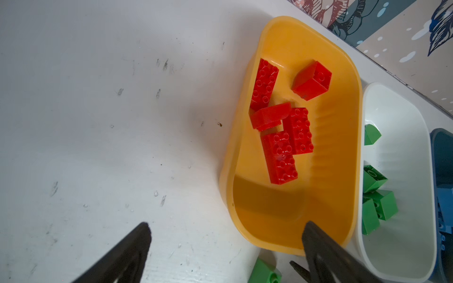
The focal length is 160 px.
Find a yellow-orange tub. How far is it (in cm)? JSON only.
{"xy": [337, 146], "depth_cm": 22.2}
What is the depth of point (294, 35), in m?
0.208
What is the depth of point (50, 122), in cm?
15.7
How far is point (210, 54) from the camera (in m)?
0.225
